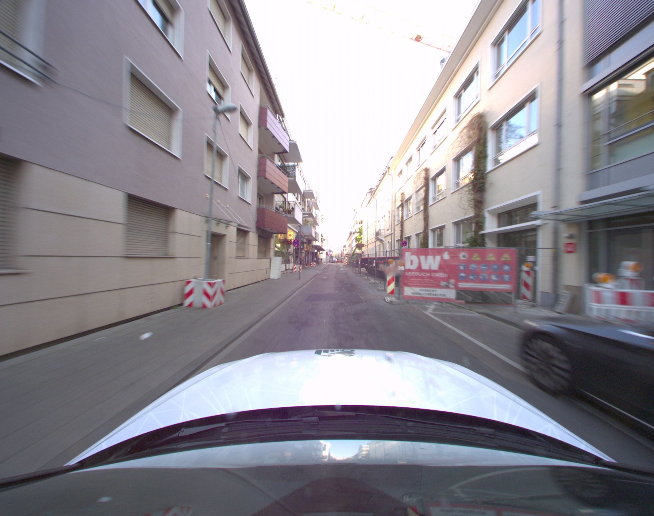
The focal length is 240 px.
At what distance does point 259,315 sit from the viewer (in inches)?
274

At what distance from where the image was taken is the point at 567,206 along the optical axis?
750cm

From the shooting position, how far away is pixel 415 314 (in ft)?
23.3

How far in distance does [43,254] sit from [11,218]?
60 centimetres

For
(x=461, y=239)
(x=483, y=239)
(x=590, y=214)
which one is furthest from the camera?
(x=461, y=239)

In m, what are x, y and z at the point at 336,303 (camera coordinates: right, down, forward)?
(0.17, 1.68, 8.83)

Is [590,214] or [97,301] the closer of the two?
[97,301]

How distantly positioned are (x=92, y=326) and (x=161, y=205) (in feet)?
10.1

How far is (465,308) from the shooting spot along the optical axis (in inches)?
337

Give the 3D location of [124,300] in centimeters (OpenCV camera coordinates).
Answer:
(-441, 92, 520)

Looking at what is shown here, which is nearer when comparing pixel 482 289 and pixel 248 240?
pixel 482 289

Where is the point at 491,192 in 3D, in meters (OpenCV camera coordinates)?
(7.41, -2.91, 11.32)

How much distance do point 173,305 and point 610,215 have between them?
1170 cm

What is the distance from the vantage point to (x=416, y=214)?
22.0 m

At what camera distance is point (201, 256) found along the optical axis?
8076mm

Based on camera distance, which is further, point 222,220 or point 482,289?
point 222,220

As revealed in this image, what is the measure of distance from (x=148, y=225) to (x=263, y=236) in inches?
341

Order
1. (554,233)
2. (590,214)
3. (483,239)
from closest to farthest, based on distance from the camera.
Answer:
(590,214)
(554,233)
(483,239)

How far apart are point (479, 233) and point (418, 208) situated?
1083 centimetres

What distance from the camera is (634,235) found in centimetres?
597

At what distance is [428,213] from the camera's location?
62.8 feet

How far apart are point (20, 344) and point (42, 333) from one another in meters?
0.30

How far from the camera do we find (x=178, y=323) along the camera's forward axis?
20.3 ft
